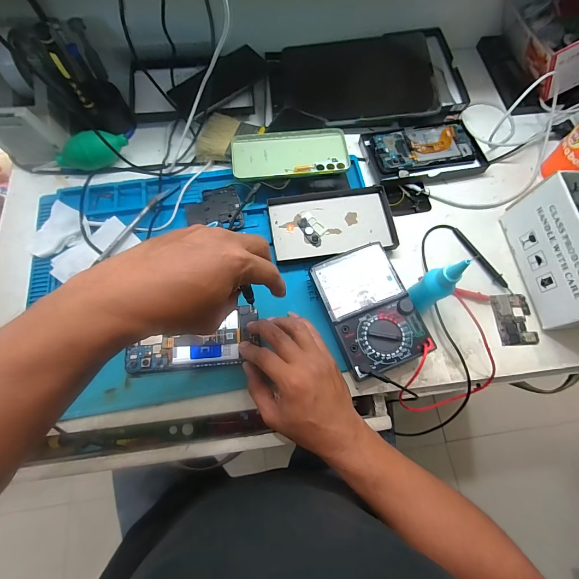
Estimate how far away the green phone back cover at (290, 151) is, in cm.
45.0
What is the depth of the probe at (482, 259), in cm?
42.8
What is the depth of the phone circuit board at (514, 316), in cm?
40.7
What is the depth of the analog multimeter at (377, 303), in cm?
38.0
